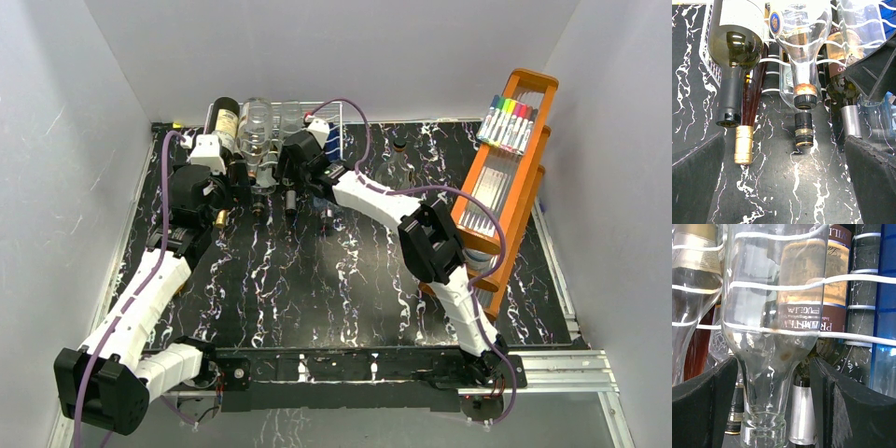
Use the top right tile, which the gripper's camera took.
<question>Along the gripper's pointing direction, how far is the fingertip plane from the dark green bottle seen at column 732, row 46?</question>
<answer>14.5 cm.</answer>
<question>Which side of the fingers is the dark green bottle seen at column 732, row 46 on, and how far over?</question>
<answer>Left 6.6 cm.</answer>
